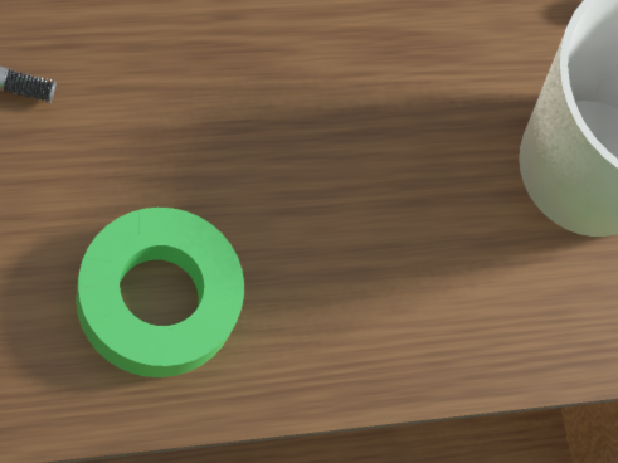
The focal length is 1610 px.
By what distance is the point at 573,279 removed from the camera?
666 millimetres

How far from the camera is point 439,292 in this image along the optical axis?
654 mm

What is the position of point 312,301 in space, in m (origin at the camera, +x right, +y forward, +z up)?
(0.002, 0.643, -0.028)

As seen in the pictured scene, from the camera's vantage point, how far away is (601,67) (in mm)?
665

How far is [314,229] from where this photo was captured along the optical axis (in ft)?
2.142

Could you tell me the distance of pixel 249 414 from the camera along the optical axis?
24.58 inches

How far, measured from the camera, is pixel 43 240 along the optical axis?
63.1 centimetres

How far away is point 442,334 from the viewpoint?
64.9 cm

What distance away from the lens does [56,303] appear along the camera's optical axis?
0.624 metres

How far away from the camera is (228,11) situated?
676 millimetres
